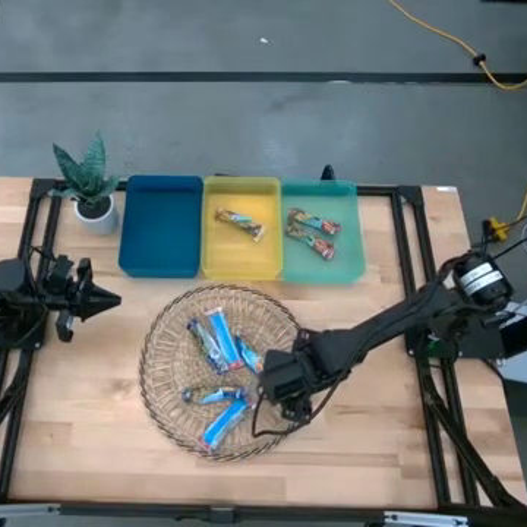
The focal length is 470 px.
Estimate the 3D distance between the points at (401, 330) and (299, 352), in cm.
17.8
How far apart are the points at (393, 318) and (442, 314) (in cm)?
6.9
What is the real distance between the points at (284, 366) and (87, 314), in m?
0.380
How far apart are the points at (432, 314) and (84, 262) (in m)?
0.631
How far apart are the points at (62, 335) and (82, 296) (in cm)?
8.1
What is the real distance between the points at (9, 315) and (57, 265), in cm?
17.4
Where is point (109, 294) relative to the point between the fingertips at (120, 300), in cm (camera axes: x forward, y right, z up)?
-0.2, -2.2, 1.1
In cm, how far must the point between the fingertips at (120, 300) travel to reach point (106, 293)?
3.1
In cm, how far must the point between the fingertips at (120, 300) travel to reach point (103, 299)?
3.4
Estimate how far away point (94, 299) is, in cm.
87.1
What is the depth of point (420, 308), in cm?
67.2
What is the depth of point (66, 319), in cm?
80.5
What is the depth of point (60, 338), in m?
0.826
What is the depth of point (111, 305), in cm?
88.4
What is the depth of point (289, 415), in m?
0.867
